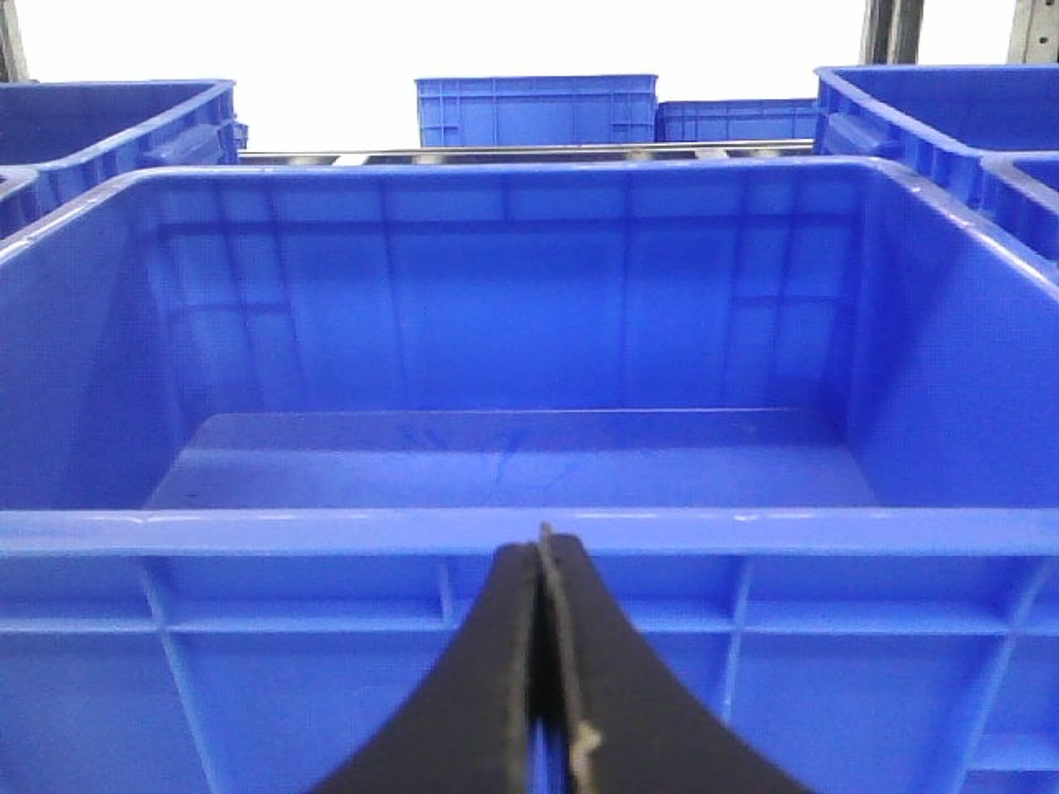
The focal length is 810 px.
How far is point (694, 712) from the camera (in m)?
0.073
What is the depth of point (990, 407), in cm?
33.4
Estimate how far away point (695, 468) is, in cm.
47.3
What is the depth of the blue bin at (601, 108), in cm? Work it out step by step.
True size ≈ 41.9 cm
Edges: (419, 113), (654, 108)
Apparent size = √((654 - 419)² + (113 - 108)²) = 235 px
Depth = focal length × true size / apparent size = 810 × 41.9 / 235 = 144.4 cm
